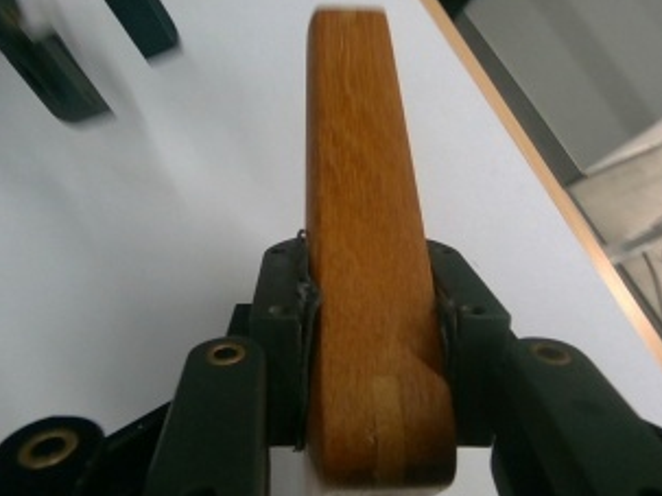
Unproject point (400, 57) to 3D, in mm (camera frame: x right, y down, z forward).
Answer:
(61, -166, 417)

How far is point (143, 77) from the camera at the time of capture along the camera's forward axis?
287 millimetres

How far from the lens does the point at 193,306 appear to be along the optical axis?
0.240 meters

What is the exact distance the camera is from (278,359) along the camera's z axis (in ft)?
0.249

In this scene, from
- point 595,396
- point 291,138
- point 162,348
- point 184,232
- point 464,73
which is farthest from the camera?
point 464,73

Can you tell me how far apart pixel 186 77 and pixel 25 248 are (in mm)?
148

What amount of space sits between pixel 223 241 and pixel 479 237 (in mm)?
196

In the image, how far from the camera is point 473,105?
1.430 ft

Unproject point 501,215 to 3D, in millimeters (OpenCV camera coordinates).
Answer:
(136, -26, 383)

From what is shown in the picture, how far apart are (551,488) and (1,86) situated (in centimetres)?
29.6

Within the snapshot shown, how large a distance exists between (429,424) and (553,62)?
1.776 m

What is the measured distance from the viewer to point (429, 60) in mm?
438

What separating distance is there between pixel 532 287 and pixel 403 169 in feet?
0.936

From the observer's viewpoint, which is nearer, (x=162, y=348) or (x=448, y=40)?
(x=162, y=348)

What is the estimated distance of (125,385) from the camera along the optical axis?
210mm

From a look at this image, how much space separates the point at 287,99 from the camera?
1.097 ft

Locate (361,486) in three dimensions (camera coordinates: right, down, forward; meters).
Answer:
(0.005, 0.035, 0.070)

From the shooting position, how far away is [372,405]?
0.075 meters

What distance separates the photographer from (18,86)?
9.74 inches

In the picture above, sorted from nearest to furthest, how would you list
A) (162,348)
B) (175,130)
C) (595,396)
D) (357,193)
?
(595,396)
(357,193)
(162,348)
(175,130)

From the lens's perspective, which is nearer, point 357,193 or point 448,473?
point 448,473

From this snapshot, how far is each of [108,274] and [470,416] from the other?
0.199 meters

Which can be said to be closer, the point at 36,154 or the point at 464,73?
the point at 36,154
